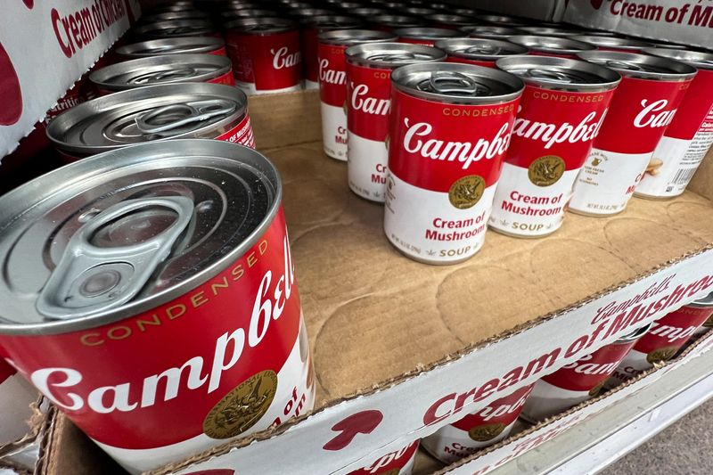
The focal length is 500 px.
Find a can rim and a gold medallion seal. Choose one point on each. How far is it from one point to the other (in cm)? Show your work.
Can rim: at (160, 60), depth ≈ 22.6 cm
Gold medallion seal: at (241, 406), depth ≈ 11.7 cm
Gap in the image plane ≈ 13.4 cm
Depth gap = 22.6 - 11.7 = 10.9 cm
Straight-line distance = √(gap in the image plane² + depth gap²) = √(13.4² + 10.9²) = 17.3 cm
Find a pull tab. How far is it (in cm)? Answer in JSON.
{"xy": [111, 262], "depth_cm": 10.9}
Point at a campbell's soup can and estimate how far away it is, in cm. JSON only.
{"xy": [152, 118], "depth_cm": 17.3}
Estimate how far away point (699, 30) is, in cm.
25.6
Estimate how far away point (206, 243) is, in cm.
11.1
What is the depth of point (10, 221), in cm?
12.1
